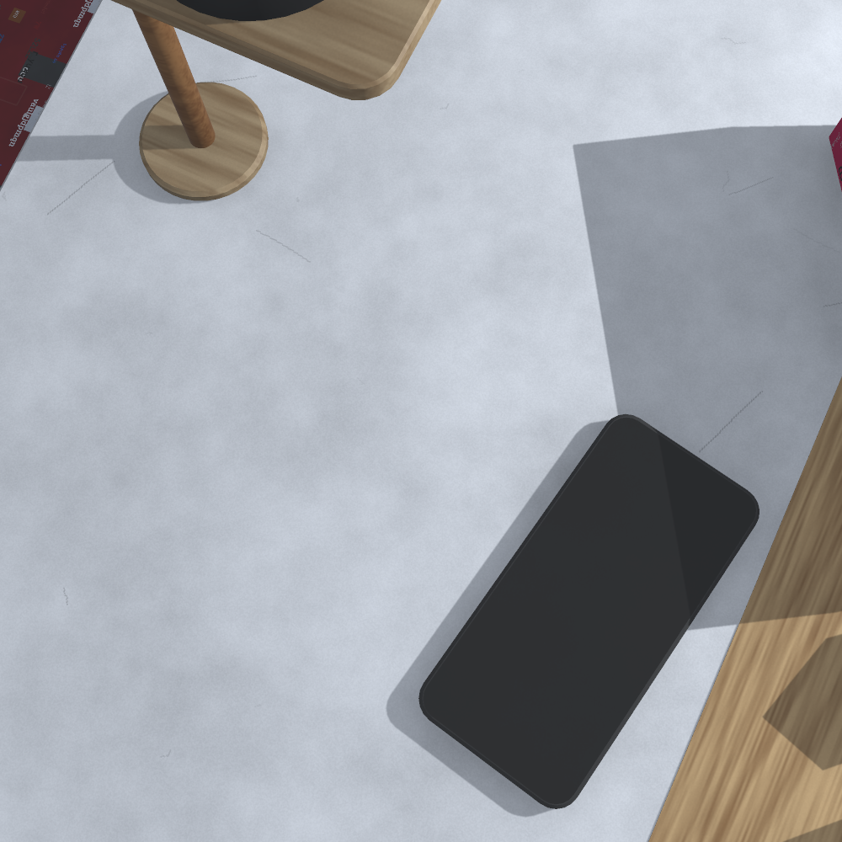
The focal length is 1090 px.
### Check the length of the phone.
158 millimetres

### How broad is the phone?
76 millimetres

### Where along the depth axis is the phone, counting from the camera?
460 millimetres

